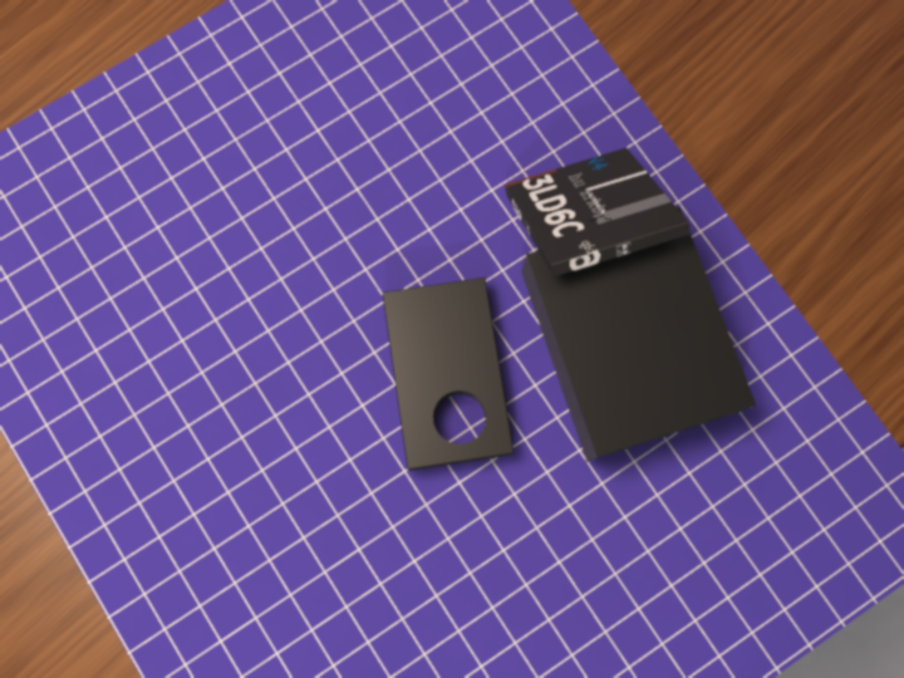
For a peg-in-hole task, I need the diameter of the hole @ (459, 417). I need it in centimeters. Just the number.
2.5
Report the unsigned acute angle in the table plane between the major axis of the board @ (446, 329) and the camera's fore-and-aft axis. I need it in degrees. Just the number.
10
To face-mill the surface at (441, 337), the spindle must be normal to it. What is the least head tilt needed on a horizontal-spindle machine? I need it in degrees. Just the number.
90
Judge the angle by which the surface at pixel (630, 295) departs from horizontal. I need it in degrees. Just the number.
0
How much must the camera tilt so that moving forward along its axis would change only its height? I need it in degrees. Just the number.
11
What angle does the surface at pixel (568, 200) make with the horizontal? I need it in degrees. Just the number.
39
